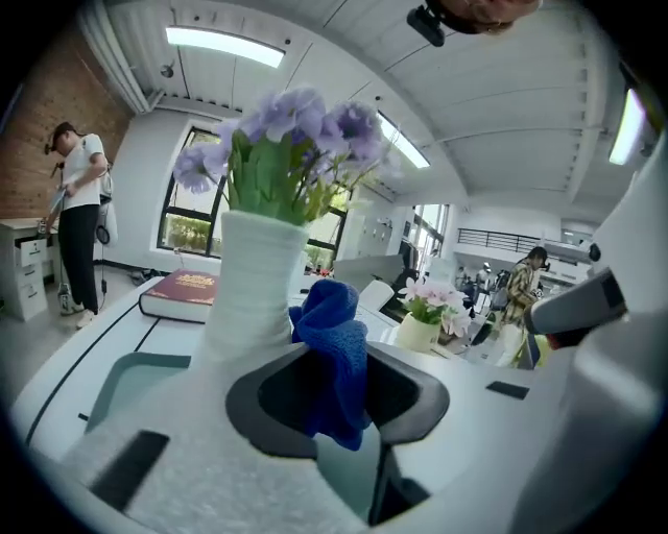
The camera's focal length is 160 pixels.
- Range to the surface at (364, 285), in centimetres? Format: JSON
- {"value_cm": 277.9}
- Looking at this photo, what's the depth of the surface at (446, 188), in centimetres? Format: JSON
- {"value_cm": 271.4}
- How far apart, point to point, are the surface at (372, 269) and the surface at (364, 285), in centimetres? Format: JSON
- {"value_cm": 38.0}
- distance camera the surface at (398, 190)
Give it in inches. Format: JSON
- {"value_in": 141.8}
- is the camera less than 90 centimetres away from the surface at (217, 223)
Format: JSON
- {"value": false}
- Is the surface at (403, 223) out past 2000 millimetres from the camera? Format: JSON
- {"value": true}
